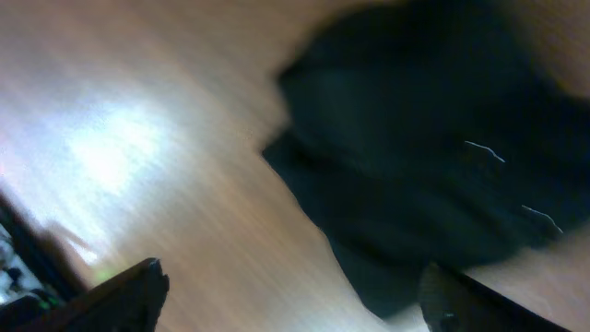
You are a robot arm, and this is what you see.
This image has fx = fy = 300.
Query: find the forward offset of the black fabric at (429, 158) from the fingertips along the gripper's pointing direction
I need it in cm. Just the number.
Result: 15.5
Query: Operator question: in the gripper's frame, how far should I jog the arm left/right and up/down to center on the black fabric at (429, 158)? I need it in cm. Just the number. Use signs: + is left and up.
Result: -11.2, -2.6
